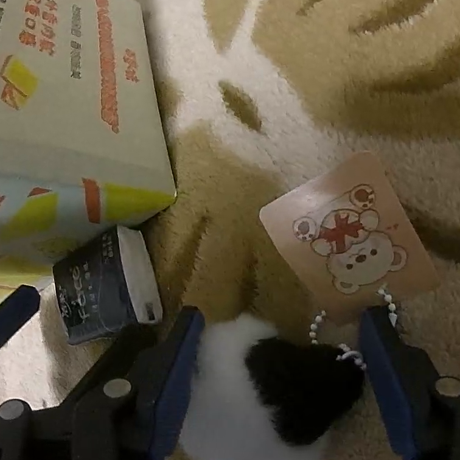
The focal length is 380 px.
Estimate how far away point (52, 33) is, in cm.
12.3
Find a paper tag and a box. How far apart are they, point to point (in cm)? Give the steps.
Paper tag: at (343, 231), depth ≈ 11.7 cm
Box: at (48, 149), depth ≈ 11.0 cm
Gap in the image plane ≈ 10.3 cm
Depth gap = 11.7 − 11.0 = 0.7 cm
Total distance = √(gap in the image plane² + depth gap²) = √(10.3² + 0.7²) = 10.3 cm
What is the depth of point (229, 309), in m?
0.15
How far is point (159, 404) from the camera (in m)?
0.07
